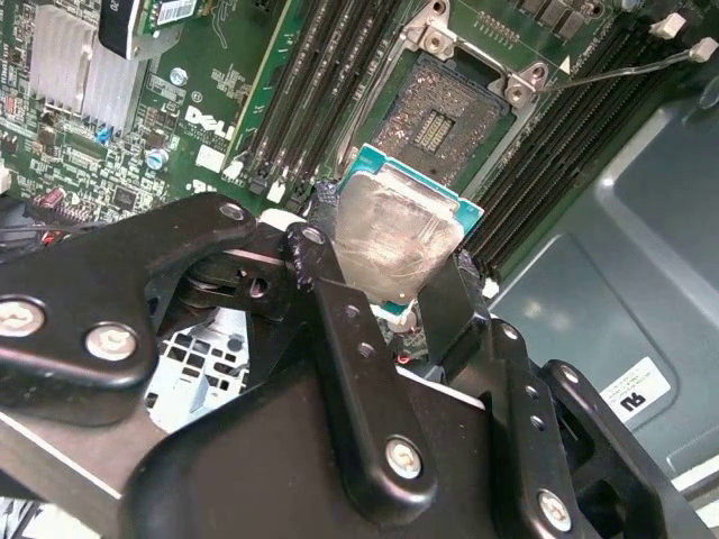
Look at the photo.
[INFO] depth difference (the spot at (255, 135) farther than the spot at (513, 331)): 96mm.
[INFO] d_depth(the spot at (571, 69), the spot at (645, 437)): 46mm.
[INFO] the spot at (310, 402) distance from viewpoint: 71mm.
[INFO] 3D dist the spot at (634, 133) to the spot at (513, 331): 166mm.
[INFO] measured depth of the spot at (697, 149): 194mm.
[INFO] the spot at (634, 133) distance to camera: 224mm.
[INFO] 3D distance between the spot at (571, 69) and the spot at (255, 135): 153mm.
